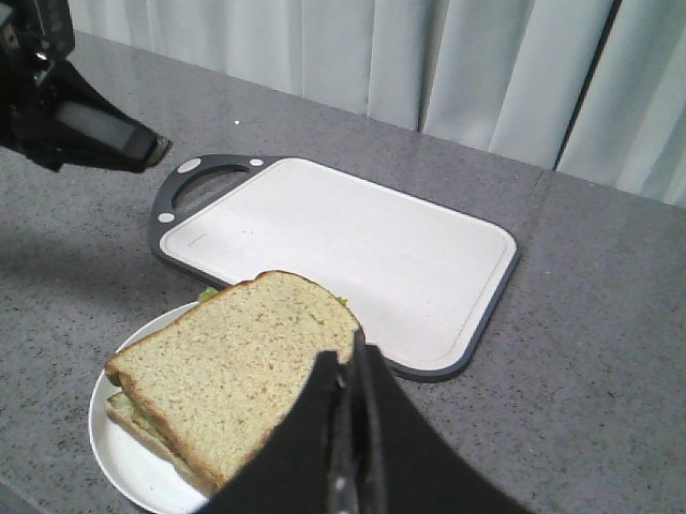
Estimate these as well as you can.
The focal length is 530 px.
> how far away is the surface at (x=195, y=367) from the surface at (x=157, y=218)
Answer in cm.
approx. 25 cm
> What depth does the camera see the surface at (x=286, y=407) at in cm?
approx. 31 cm
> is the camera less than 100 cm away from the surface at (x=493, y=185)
yes
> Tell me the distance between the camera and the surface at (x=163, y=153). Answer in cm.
approx. 34 cm
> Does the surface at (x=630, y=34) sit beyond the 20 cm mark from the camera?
yes
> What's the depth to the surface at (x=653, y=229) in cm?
approx. 61 cm
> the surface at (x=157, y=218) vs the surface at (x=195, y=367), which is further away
the surface at (x=157, y=218)
